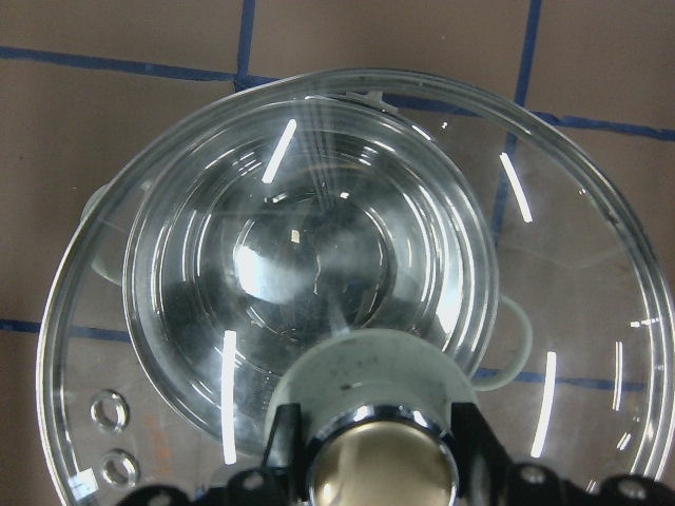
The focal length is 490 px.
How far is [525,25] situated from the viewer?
1.342 ft

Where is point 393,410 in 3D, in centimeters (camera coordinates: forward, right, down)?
(12.8, 1.4, 4.1)

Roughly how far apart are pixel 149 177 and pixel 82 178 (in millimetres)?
300

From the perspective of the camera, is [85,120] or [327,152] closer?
[327,152]

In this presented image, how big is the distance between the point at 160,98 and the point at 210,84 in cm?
4.3

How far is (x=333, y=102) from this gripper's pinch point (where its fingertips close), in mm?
114

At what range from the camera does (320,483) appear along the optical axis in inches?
4.91

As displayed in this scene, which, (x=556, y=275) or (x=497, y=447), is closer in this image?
(x=497, y=447)

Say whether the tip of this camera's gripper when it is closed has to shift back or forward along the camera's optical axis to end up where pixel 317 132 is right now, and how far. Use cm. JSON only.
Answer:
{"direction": "forward", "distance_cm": 3.3}

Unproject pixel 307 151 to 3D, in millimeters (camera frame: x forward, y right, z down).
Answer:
(209, -13, -44)

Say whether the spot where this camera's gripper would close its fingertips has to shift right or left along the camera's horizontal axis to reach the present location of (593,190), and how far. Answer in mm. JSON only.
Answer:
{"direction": "right", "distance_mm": 79}

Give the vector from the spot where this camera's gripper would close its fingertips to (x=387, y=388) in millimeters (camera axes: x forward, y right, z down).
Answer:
(-24, 1, -21)

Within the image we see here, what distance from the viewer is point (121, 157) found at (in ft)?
1.374

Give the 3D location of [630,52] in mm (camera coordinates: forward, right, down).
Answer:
(415, 248, -173)

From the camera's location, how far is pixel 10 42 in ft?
1.313

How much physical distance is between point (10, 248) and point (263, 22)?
0.293 meters

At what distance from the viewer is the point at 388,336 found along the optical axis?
0.149m

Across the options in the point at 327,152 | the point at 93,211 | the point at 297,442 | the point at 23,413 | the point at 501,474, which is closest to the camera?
the point at 501,474

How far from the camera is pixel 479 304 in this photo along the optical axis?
0.302 meters

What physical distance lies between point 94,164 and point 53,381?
295 mm

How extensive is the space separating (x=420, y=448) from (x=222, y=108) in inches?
4.70

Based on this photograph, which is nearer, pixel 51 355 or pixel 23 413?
pixel 51 355

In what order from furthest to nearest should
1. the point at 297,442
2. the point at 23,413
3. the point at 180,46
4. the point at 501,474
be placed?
the point at 23,413 > the point at 180,46 > the point at 297,442 > the point at 501,474

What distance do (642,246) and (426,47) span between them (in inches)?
11.50

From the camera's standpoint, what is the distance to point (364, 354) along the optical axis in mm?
146

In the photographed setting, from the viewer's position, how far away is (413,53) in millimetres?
411

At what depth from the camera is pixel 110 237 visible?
0.171 metres
